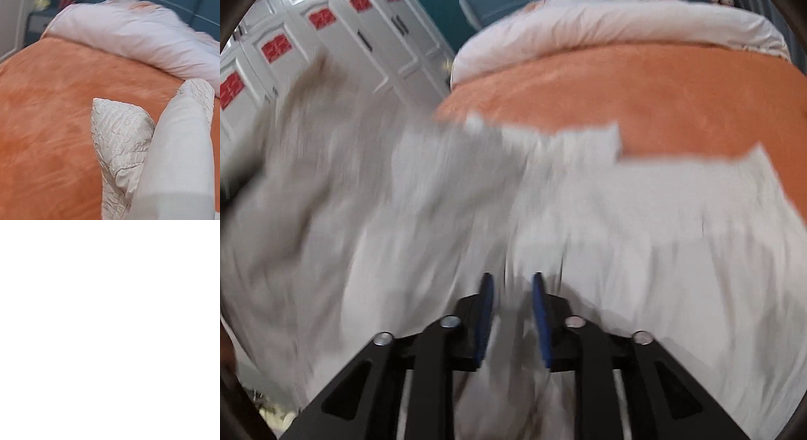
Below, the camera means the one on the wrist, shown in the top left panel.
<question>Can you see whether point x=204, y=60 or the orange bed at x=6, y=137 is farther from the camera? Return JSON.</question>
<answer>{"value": "point x=204, y=60"}</answer>
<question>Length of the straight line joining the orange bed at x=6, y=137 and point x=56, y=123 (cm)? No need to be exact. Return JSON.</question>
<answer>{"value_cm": 14}</answer>
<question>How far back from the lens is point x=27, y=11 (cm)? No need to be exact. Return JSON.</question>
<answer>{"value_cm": 168}</answer>
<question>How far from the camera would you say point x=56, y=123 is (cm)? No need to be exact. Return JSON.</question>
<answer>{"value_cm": 53}</answer>
